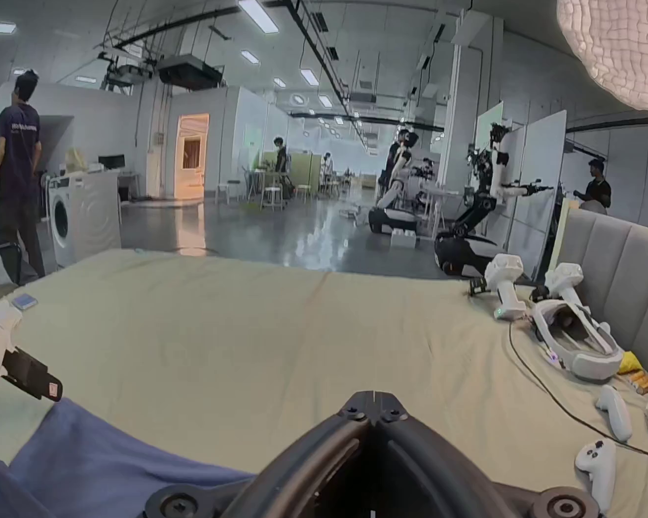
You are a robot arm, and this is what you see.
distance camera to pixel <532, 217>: 231.2 cm
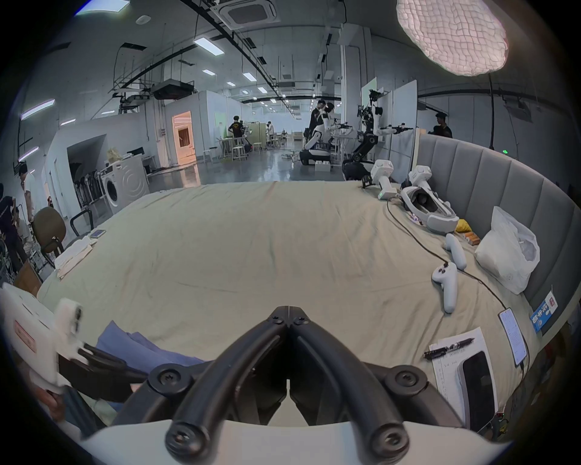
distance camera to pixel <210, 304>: 28.6 cm
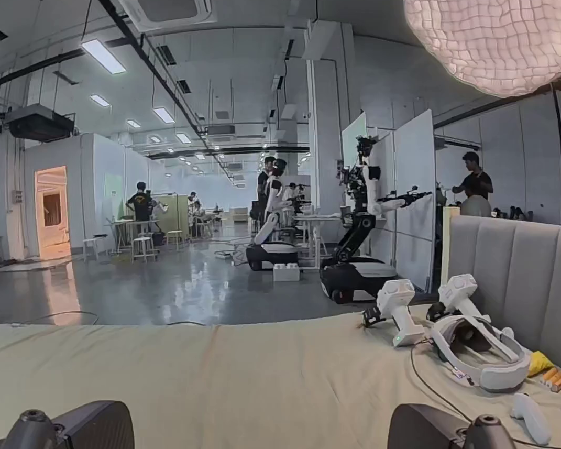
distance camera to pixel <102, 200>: 620.0 cm
